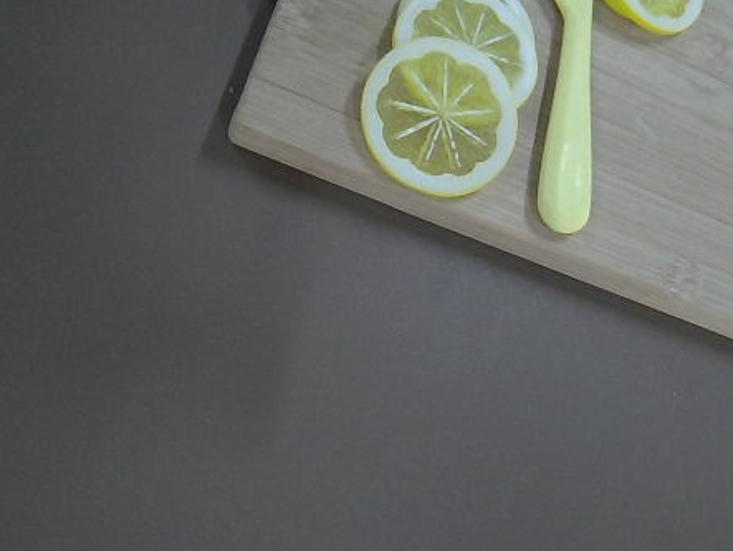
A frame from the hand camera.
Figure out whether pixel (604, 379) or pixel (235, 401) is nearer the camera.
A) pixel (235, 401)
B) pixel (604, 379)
A) pixel (235, 401)
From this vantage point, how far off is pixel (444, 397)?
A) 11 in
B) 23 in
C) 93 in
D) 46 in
A) 11 in
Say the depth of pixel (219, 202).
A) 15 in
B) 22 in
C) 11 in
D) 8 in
C) 11 in
